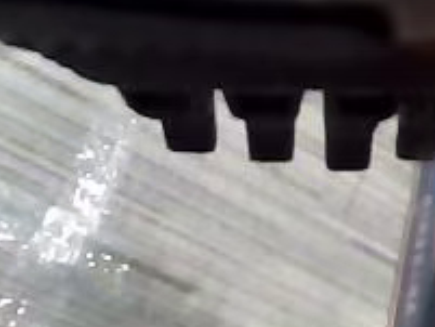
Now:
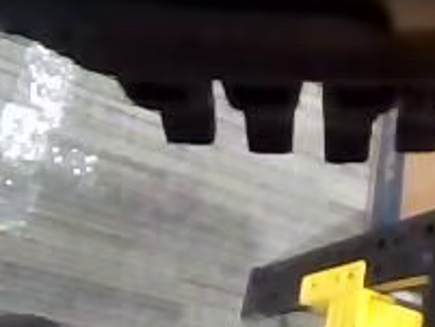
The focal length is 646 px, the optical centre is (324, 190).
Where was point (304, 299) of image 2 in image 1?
out of view
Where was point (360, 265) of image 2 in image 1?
out of view
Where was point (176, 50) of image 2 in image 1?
on the gripper
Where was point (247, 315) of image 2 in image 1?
out of view
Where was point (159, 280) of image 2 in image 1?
out of view
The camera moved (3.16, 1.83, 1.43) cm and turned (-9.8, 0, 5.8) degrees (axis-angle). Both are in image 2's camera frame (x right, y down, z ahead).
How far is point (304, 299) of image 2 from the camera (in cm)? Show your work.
Same point in image 1: out of view, so can't triangulate
Depth ≈ 58.2 cm
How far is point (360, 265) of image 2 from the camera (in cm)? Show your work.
Same point in image 1: out of view, so can't triangulate
Depth ≈ 51.9 cm
